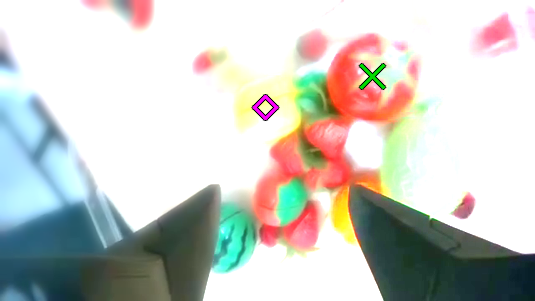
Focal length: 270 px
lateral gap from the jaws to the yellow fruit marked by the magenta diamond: left 1 cm
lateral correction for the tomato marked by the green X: right
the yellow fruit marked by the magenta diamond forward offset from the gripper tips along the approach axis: 10 cm
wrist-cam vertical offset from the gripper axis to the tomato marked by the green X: up 4 cm
